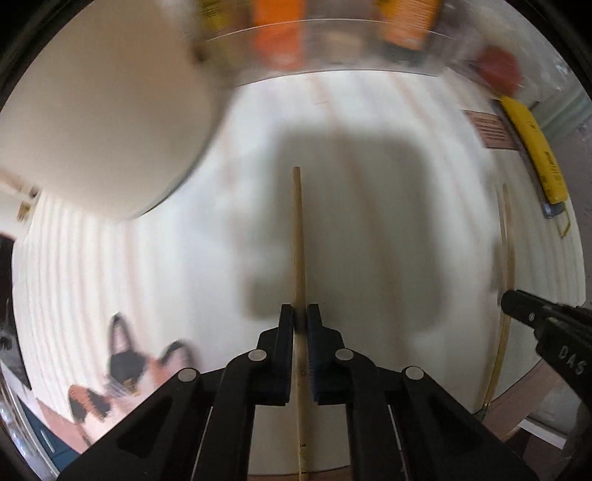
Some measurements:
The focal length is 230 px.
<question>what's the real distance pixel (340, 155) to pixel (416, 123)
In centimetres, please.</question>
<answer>Best guess: 8.2 centimetres.</answer>
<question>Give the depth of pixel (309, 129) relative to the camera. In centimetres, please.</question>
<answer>Its depth is about 15.0 centimetres.</answer>
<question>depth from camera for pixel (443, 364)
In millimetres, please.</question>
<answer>The depth is 120 millimetres.</answer>
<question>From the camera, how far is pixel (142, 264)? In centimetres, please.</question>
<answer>The camera is 14.0 centimetres from pixel (142, 264).</answer>
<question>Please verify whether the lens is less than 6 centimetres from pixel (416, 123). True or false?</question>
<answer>False.</answer>
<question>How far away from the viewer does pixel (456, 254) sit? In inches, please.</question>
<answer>Looks like 5.2 inches.</answer>
